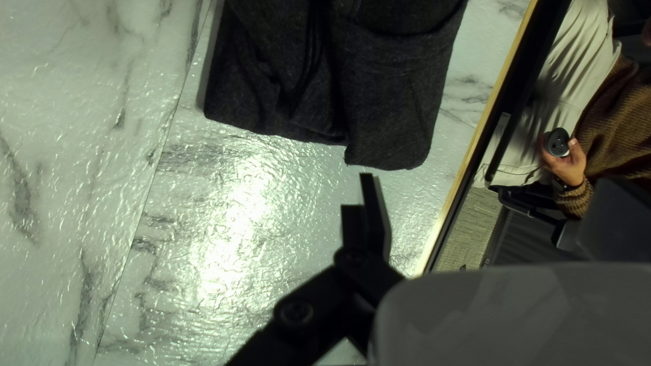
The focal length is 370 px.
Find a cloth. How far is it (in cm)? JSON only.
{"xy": [317, 80], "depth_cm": 23.6}
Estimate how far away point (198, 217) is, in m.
0.281
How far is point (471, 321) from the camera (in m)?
0.071
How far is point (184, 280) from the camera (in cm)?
29.0
